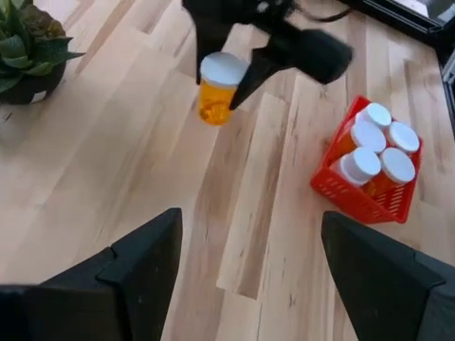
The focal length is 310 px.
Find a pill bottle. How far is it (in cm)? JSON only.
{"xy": [223, 67], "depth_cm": 29.3}
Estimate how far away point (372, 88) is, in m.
0.534
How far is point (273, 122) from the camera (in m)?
0.422
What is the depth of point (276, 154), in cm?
39.7
